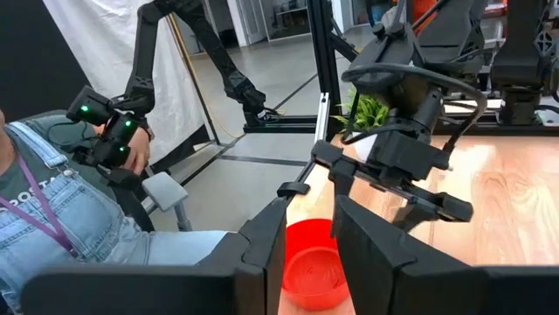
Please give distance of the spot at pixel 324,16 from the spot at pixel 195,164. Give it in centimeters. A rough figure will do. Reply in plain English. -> Taking depth into account, the spot at pixel 324,16 and the spot at pixel 195,164 are 213cm apart.
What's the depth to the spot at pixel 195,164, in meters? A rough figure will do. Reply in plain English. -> Looking through the camera, the spot at pixel 195,164 is about 2.49m away.
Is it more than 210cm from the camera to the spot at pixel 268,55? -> yep
